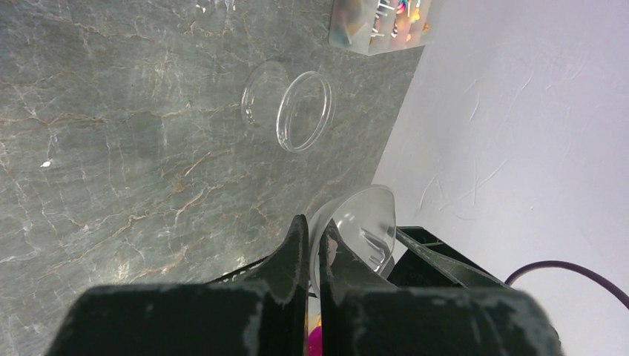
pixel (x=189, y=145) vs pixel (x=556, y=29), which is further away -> Pixel (x=556, y=29).
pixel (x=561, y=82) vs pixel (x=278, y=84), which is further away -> Pixel (x=561, y=82).
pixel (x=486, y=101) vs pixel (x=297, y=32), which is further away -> Pixel (x=486, y=101).
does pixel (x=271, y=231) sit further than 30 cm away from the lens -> Yes.
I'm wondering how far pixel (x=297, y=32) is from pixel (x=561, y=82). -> Approx. 65.2 cm.
